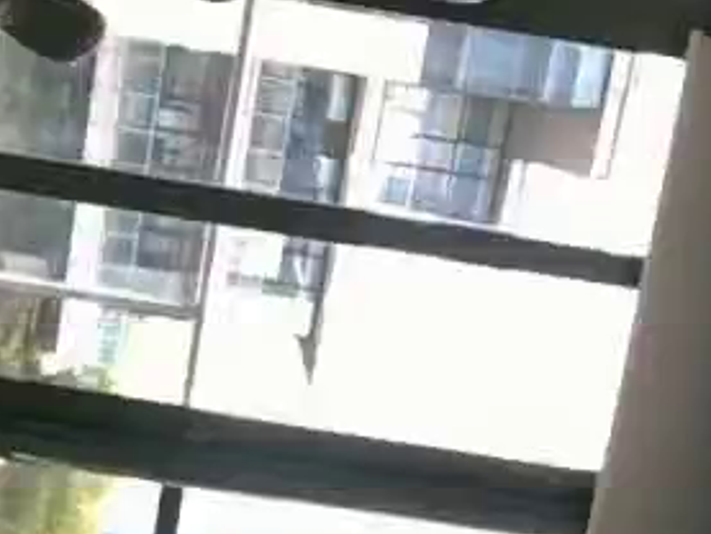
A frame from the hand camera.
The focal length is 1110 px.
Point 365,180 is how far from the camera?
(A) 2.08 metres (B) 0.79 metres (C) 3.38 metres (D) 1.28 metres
A
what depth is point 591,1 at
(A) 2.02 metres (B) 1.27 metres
A
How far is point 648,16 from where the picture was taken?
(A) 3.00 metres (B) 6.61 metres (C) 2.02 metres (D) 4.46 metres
C
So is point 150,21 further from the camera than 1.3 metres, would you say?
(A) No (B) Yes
B
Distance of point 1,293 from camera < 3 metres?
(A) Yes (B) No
A
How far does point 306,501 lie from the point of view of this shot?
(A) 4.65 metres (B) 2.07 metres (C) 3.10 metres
B
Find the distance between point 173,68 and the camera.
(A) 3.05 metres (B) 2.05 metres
B
